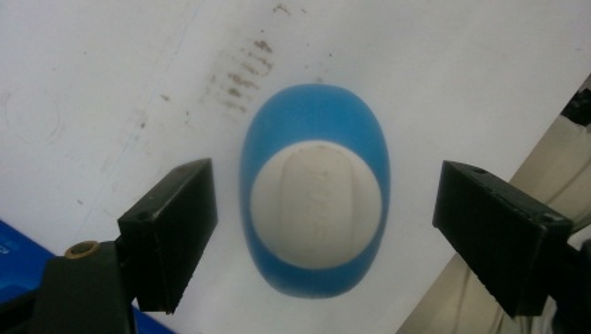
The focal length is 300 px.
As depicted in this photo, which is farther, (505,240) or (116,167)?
(116,167)

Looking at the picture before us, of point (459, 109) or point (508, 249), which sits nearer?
point (508, 249)

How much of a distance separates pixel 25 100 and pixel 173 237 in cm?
29.0

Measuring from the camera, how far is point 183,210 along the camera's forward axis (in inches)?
3.25

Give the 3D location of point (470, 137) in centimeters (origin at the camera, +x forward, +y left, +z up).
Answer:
(25.5, -14.8, 2.6)

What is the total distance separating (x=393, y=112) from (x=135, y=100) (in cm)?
22.1

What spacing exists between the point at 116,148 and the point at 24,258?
12.2 cm

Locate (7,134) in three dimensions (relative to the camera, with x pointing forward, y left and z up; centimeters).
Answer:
(27.0, 25.8, 3.0)

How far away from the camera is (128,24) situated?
0.254 metres

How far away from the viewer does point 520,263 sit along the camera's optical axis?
0.071m

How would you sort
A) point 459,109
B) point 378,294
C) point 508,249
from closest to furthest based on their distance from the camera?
point 508,249, point 459,109, point 378,294

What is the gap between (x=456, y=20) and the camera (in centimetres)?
24.4

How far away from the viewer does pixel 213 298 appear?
0.914ft

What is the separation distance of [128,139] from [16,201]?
0.124 metres

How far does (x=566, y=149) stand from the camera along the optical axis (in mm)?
366

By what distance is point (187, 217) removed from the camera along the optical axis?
0.085 meters

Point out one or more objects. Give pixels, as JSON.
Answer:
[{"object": "bottle", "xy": [314, 191]}]

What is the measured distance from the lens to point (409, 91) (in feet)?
0.826
